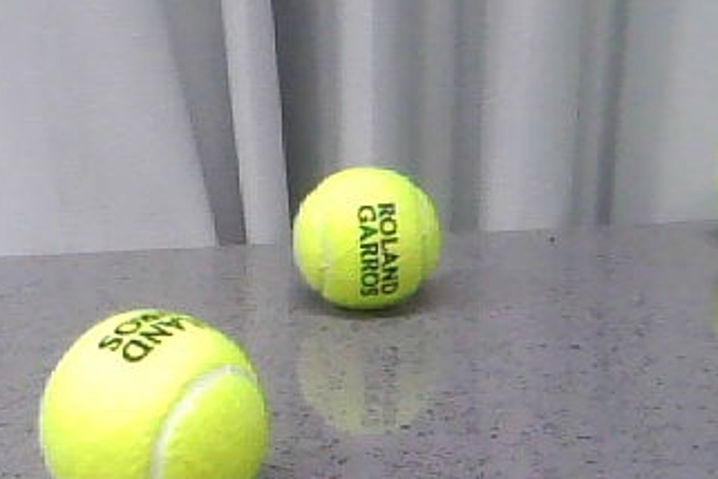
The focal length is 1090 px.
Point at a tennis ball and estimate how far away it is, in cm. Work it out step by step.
Position in the image: (150, 406)
Edge pixels: (41, 440), (261, 388)
Apparent size = √((261 − 41)² + (440 − 388)²) = 226 px
Actual size ≈ 6.6 cm
Distance = focal length × actual size / apparent size = 1090 × 6.6 / 226 = 31.8 cm
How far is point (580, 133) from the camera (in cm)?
65.4
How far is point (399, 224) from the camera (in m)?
0.494
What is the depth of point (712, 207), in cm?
65.2
